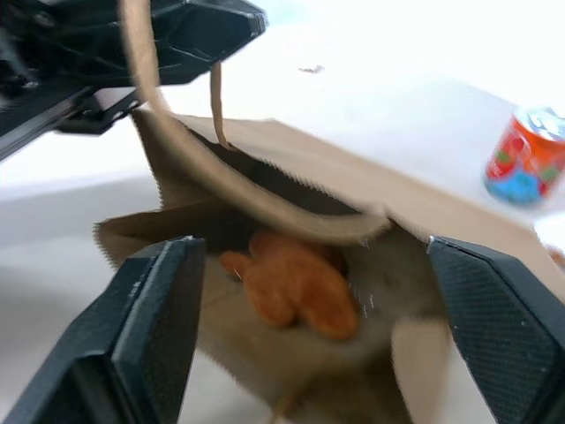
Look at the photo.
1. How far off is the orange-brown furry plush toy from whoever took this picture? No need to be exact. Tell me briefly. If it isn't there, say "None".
20 centimeters from the camera.
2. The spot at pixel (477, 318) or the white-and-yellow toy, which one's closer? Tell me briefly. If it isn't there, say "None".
None
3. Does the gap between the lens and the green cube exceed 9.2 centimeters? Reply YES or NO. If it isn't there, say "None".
None
